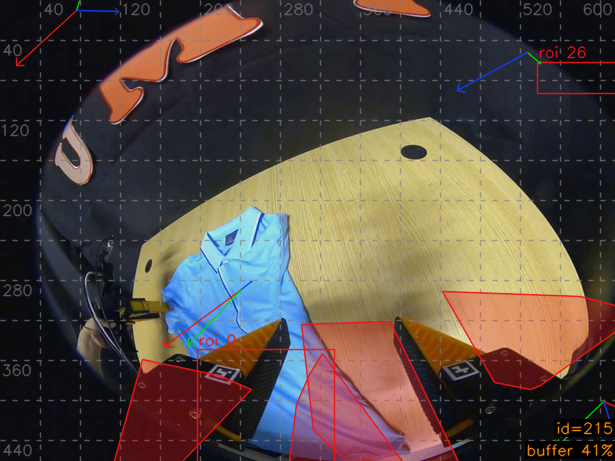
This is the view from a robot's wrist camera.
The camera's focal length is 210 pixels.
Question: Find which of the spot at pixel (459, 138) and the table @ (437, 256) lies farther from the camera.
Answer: The spot at pixel (459, 138).

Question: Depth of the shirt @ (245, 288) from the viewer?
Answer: 29.3 cm.

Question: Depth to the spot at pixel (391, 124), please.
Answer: 40.1 cm.

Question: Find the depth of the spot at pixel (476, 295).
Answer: 16.1 cm.

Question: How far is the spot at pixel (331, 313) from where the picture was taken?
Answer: 22.9 cm.

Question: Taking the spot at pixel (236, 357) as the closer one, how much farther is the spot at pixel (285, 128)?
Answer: 30.3 cm.

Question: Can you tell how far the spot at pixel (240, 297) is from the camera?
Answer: 28.5 cm.

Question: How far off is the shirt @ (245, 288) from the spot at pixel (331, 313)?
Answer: 14.1 cm.

